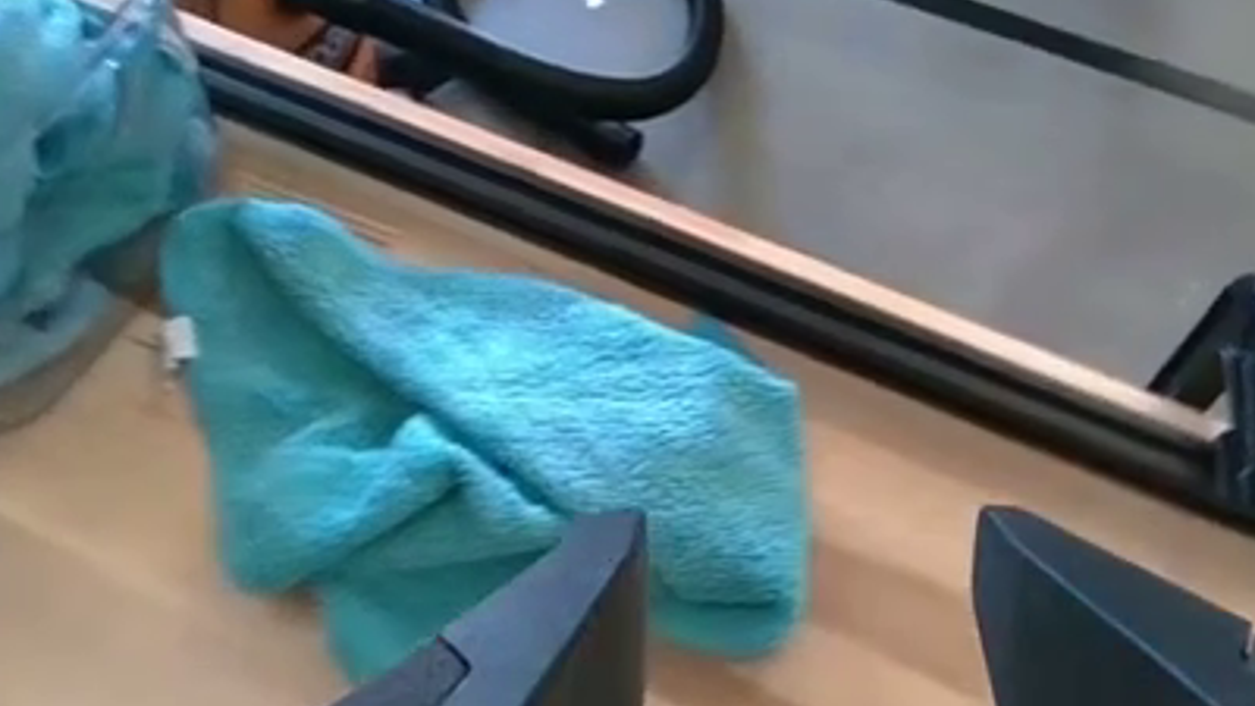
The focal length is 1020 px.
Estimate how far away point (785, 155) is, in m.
1.606
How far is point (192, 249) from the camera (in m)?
0.401
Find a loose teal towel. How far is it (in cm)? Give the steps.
Pixel: (478, 450)
Edge pixels: (206, 442), (798, 409)
Size in the image = √((798 - 206)² + (442 - 409)²) = 593 px
True size ≈ 21.4 cm
Depth = focal length × true size / size in the image = 1020 × 21.4 / 593 = 36.8 cm
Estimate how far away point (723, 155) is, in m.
1.598
